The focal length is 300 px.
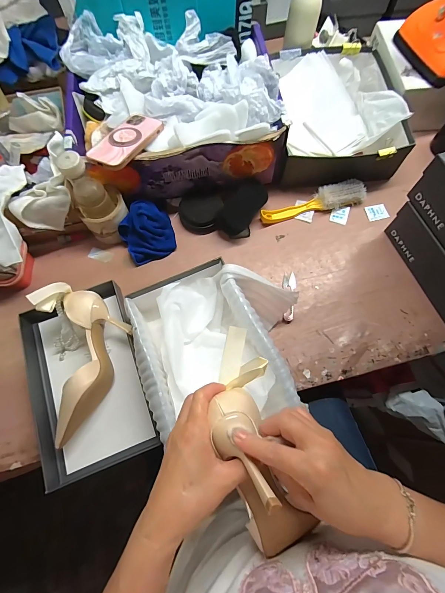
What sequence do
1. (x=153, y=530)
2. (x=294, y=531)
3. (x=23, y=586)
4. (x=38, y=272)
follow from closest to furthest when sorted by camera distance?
(x=153, y=530) < (x=294, y=531) < (x=38, y=272) < (x=23, y=586)

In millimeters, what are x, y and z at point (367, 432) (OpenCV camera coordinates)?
(505, 474, 1037)

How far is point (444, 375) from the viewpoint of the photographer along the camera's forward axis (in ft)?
2.375

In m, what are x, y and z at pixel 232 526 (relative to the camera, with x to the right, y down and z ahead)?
(0.013, 0.303, 0.392)

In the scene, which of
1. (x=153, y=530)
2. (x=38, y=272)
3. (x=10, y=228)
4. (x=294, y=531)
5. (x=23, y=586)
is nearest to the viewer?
(x=153, y=530)

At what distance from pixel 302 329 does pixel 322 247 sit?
182 millimetres

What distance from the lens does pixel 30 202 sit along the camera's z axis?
528 mm

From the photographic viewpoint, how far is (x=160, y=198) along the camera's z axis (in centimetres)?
63.9

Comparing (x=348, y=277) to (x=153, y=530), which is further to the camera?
(x=348, y=277)

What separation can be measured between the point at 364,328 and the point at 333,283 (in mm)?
102

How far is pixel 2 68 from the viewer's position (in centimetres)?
61.5

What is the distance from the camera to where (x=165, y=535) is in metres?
0.253

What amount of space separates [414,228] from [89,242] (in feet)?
2.099

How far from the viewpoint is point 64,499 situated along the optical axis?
1035mm

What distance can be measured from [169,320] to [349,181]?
18.90 inches

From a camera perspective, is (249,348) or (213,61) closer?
(249,348)

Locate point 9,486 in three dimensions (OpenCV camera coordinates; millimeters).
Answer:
(-713, 635, 995)

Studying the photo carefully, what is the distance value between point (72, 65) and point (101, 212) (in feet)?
0.976

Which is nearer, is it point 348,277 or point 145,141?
point 145,141

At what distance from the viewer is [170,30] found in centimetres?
59.5

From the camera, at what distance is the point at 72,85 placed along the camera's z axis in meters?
0.574

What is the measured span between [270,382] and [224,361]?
0.412 feet

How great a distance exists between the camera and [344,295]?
582 millimetres
